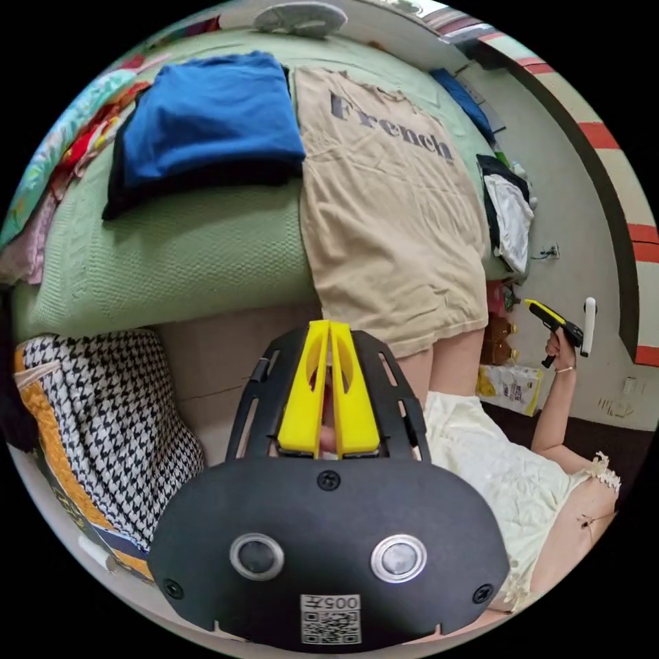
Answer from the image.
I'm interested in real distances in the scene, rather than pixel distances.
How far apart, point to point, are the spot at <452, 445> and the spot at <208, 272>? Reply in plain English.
Straight-line distance, the spot at <452, 445> to the spot at <208, 272>: 48.0 centimeters.
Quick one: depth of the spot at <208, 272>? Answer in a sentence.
The photo places the spot at <208, 272> at a depth of 22.2 centimeters.
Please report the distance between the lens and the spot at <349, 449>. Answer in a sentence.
The spot at <349, 449> appears at a camera distance of 6.2 centimeters.
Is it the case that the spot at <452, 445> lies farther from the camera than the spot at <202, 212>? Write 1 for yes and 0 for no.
1
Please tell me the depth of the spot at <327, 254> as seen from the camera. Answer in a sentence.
The camera depth at the spot at <327, 254> is 26.8 centimeters.
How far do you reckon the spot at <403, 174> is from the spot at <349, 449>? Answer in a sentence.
Taking depth into account, the spot at <403, 174> and the spot at <349, 449> are 47.3 centimeters apart.
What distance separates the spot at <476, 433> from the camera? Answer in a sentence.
The photo places the spot at <476, 433> at a depth of 28.8 centimeters.
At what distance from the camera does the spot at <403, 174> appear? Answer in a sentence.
From where the picture was taken, the spot at <403, 174> is about 30.6 centimeters away.
